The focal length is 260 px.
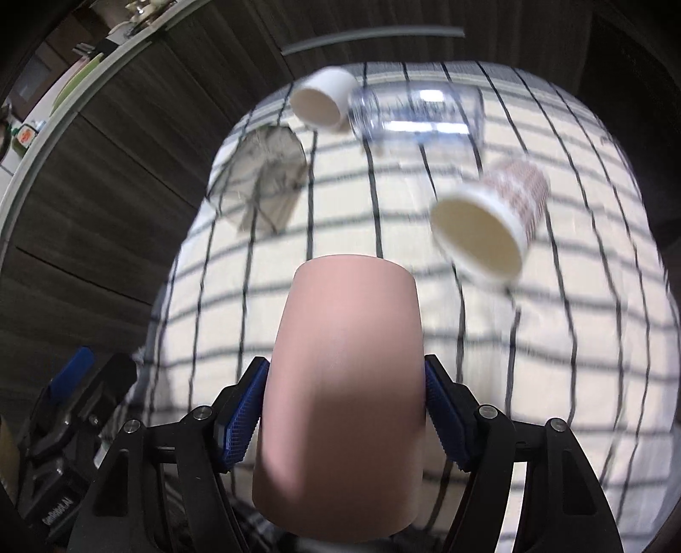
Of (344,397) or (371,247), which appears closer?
(344,397)

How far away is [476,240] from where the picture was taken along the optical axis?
0.498 ft

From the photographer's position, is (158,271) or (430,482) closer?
(430,482)

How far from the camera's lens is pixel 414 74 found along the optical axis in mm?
273

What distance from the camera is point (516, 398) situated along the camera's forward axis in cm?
14.5

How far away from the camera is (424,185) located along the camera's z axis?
21.5cm

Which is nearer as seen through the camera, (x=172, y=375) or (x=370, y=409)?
(x=370, y=409)

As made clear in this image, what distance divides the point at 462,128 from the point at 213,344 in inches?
12.07

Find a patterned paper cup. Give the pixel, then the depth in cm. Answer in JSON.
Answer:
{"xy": [489, 225], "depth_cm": 13.0}

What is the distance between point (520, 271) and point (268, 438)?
15.6cm

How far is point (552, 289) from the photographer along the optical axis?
15.9 cm

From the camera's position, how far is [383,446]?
0.075 m

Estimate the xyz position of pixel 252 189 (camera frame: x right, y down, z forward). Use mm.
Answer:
(-74, -82, 189)

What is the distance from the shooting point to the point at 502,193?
0.125m

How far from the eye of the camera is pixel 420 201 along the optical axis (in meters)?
0.212

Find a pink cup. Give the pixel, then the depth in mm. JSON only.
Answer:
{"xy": [340, 395], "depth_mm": 81}

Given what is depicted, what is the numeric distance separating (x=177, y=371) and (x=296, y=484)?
22.5 centimetres

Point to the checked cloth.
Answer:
(574,332)

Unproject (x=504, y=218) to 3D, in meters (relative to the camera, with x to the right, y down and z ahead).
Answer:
(0.085, -0.039, 0.118)

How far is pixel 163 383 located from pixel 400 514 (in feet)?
0.847
